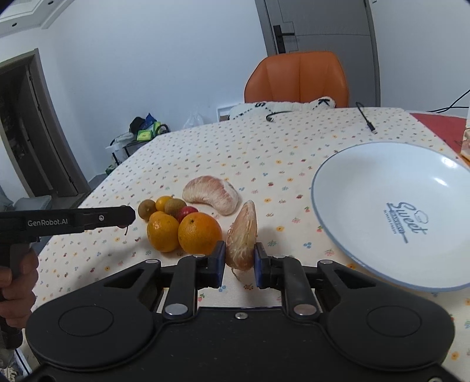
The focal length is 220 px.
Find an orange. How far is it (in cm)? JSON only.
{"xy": [199, 231], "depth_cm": 18.2}
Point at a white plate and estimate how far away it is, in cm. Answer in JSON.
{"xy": [394, 204], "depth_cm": 18.6}
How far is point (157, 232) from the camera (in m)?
0.195
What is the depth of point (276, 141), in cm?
38.2
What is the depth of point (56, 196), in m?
2.484
